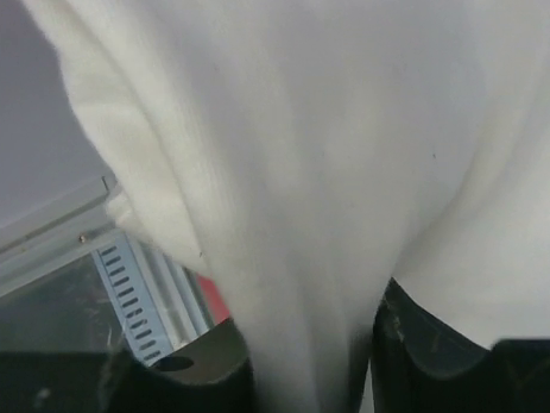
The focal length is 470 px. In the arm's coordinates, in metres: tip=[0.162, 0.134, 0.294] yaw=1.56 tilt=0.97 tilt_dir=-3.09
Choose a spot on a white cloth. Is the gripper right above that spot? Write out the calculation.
White cloth: at (323, 114)
Spot straight below the gripper: (333, 278)
Error right in the picture ≈ 0.000 m
Error up in the picture ≈ 0.044 m
Picture right, in the arm's axes = (cos(yaw), sin(yaw)) = (cos(1.56), sin(1.56)) = (0.011, 1.000)
Picture up, in the arm's axes = (-sin(yaw), cos(yaw)) = (-1.000, 0.011)
Move = error right * picture right + error up * picture up = 0.000 * (0.011, 1.000) + 0.044 * (-1.000, 0.011) = (-0.044, 0.000) m
New position = tip + move = (0.162, 0.134) + (-0.044, 0.000) = (0.118, 0.134) m
Distance to move = sqrt((-0.044)^2 + 0.000^2) = 0.044 m
Lined up (within 0.02 m)? 0.044 >= 0.02, so no
